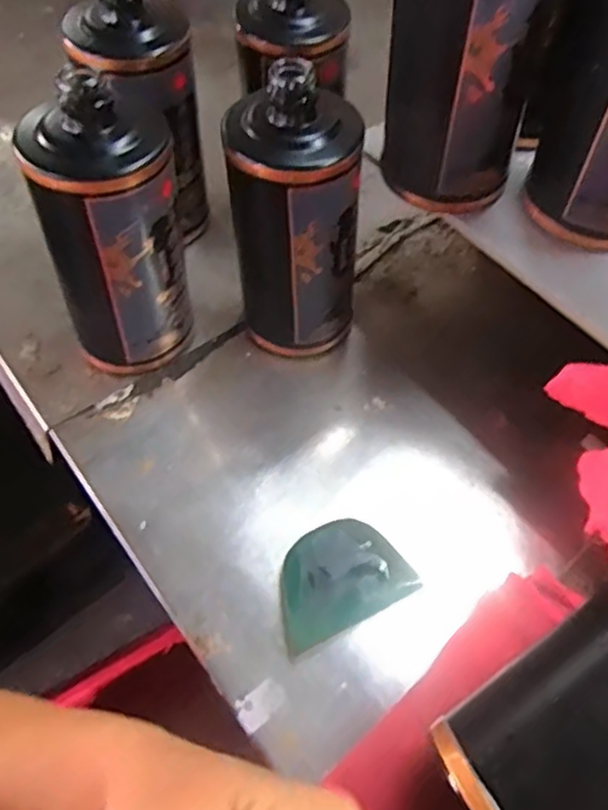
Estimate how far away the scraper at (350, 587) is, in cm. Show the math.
Endpoints: (284, 643), (414, 569)
Real span ≈ 8.4 cm
Span in the image = √((414 - 284)² + (643 - 569)²) = 150 px
Focal length ≈ 660 px
Depth = focal length · real span / span in the image = 660 · 8.4 / 150 = 37.0 cm
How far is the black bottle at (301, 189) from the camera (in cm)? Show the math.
Endpoints: (291, 57), (291, 358)
Real span ≈ 18.8 cm
Span in the image = 358 - 57 = 301 px
Depth = focal length · real span / span in the image = 660 · 18.8 / 301 = 41.2 cm
